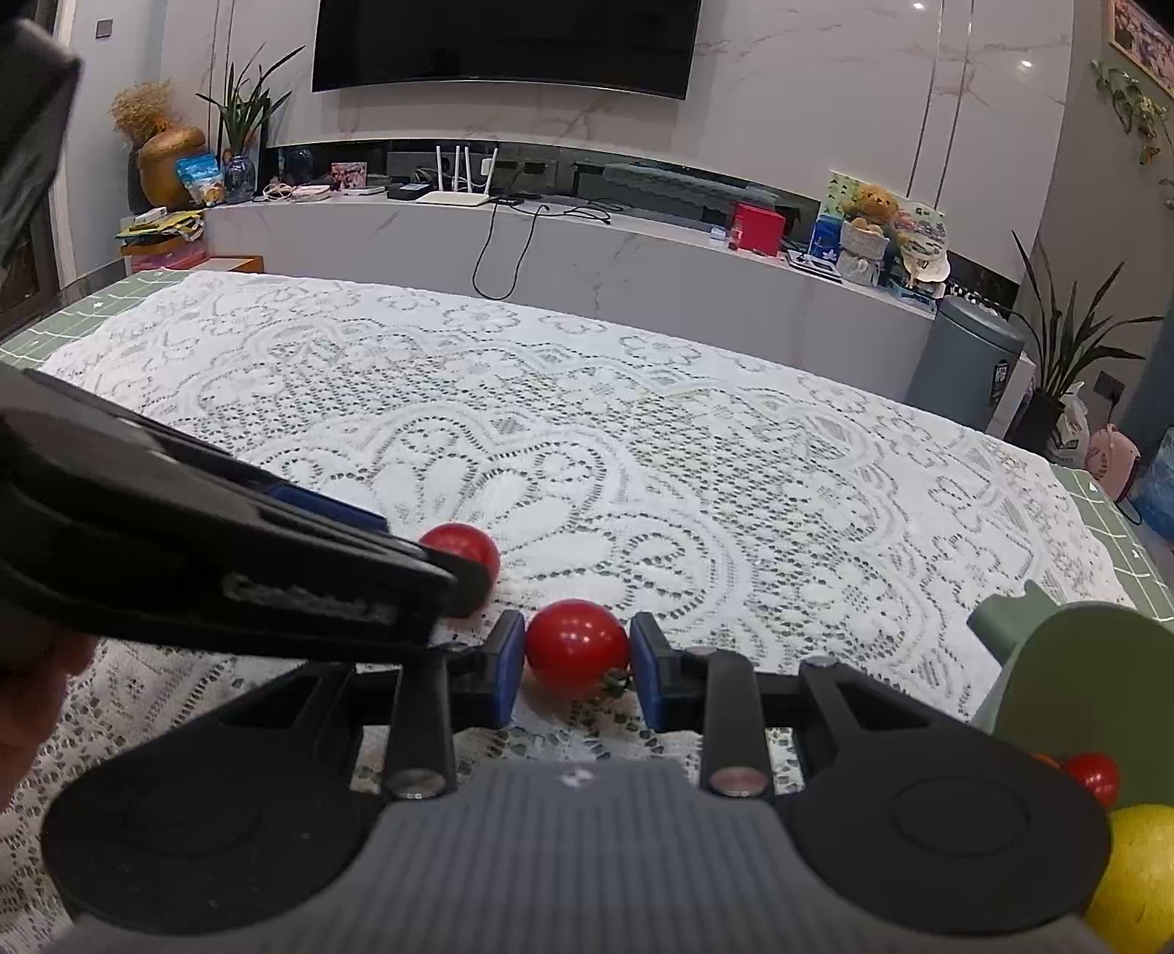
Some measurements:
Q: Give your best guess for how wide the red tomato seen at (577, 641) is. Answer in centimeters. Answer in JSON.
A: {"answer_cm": 2.6}
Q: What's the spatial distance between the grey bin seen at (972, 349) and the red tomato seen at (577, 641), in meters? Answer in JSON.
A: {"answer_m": 1.348}
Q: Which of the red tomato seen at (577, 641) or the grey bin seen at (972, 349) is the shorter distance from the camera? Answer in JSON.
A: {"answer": "red tomato"}
